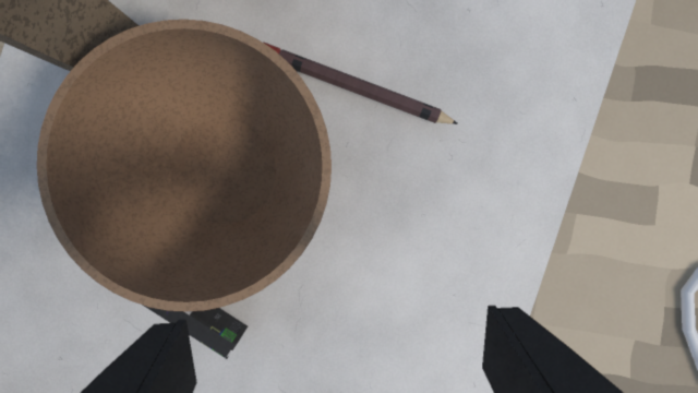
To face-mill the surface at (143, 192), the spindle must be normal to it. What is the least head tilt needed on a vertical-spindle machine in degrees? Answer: 50 deg.
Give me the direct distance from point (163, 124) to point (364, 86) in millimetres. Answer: 90 mm.
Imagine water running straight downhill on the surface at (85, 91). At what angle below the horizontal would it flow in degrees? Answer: 87 deg.
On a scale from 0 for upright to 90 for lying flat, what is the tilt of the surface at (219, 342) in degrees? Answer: 89 deg.
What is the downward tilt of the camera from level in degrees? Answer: 88 deg.
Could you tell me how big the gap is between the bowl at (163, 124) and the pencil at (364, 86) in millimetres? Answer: 18 mm.
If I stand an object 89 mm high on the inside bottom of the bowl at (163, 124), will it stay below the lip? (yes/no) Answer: No.
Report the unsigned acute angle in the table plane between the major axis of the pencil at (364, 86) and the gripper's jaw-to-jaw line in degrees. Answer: 22 deg.
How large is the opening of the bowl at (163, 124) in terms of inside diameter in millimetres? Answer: 92 mm.
